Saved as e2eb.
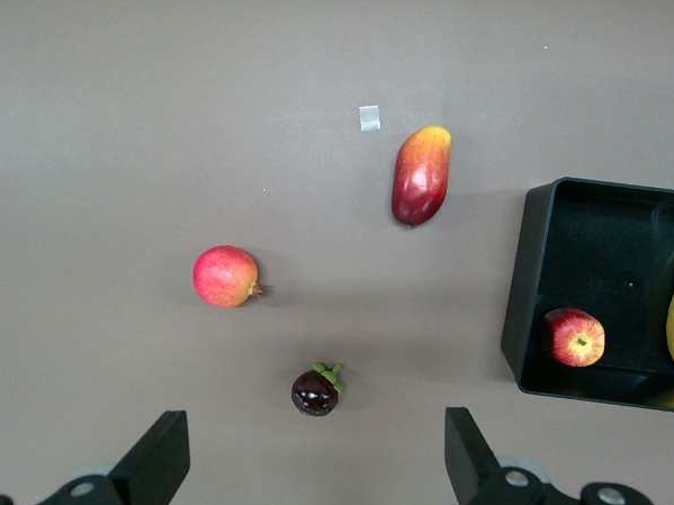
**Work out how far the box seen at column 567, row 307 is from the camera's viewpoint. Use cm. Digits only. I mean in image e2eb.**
56.2

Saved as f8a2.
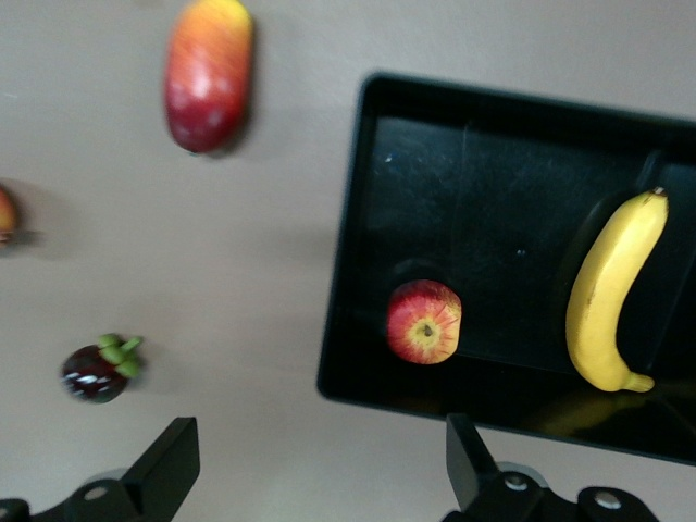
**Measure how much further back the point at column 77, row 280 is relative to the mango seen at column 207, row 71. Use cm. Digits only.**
11.4

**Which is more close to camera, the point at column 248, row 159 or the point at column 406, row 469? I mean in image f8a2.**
point at column 248, row 159

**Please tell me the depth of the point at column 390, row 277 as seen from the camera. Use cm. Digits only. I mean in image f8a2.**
40.3

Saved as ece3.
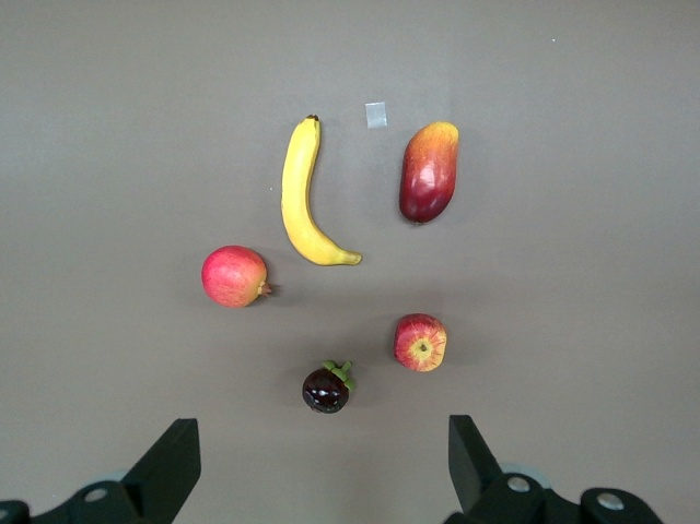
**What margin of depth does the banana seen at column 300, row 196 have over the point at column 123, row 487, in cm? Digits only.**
40.9

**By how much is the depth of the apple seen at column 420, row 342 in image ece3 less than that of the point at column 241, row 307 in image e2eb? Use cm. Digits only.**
8.2

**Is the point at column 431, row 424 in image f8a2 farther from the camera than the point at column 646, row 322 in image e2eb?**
nope

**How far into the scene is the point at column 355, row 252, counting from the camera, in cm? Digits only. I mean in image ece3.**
55.5

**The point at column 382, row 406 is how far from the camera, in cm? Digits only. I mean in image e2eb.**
59.6

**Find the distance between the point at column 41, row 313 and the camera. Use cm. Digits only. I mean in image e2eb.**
61.3

